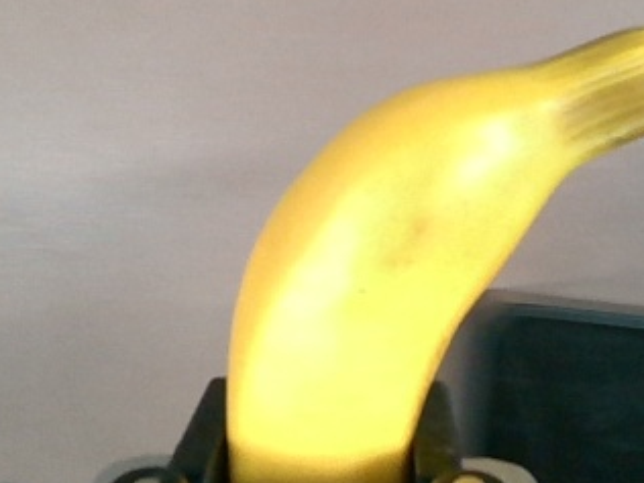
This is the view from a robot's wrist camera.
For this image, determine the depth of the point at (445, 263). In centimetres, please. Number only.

13.8

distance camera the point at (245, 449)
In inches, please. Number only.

5.8

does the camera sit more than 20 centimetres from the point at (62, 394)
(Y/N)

Y.

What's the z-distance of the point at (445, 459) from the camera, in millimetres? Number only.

134

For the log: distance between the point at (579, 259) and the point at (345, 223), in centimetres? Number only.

23.2

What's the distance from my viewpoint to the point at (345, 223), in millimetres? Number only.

138

